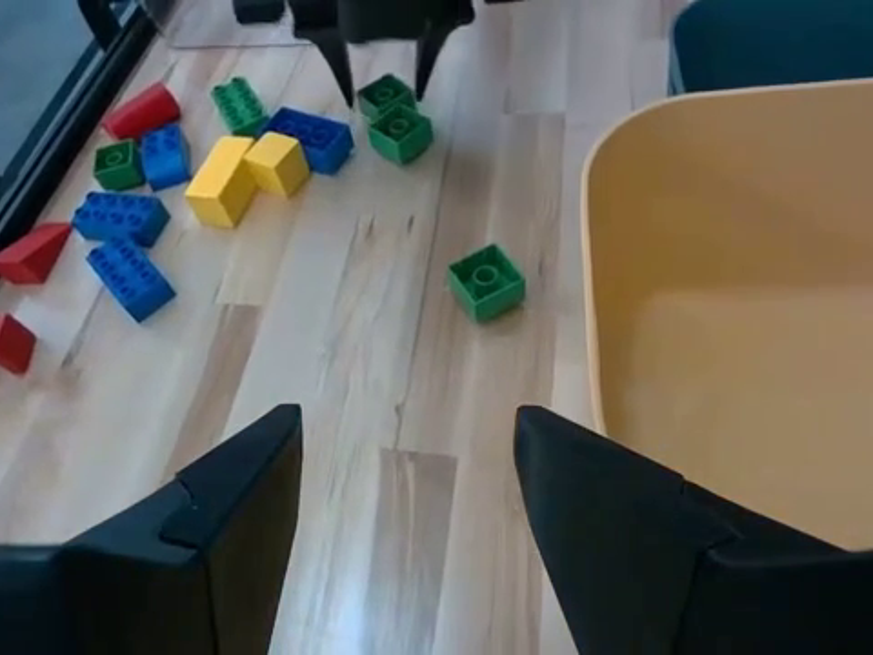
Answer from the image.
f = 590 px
Query: Dragging the blue block seen at column 137, row 282 to the right in the image: away from the centre or toward the centre?
Result: toward the centre
Query: Would moving the gripper right in the camera's view bring it closer to the blue block seen at column 137, row 282?
Result: no
Query: Tap the green block seen at column 488, row 284 on its left side, camera view. Does the green block seen at column 488, row 284 end up farther or closer, relative to the red wedge-like block seen at column 22, row 262?
Result: farther
